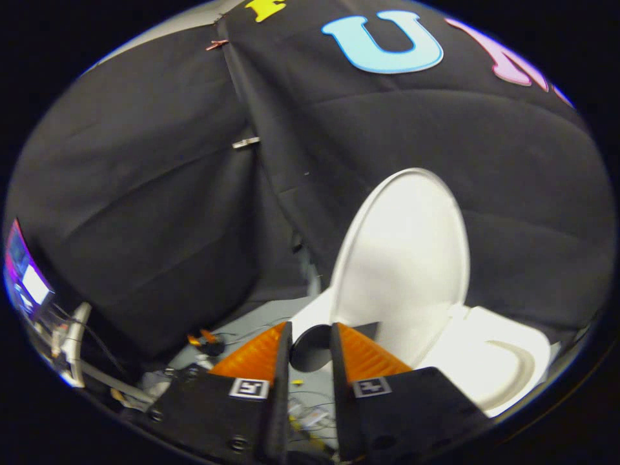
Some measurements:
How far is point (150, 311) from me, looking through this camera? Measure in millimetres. It's roughly 674 mm from the lens.
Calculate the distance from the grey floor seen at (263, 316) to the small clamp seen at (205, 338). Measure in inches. Roughly 14.9 in in a straight line.
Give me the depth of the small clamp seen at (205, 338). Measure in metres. Its depth is about 0.928 m.
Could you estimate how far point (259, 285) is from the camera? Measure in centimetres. About 114.7 cm from the camera.
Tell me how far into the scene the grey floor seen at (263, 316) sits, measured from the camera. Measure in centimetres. Depth: 111.6 cm.
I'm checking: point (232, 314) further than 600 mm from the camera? yep
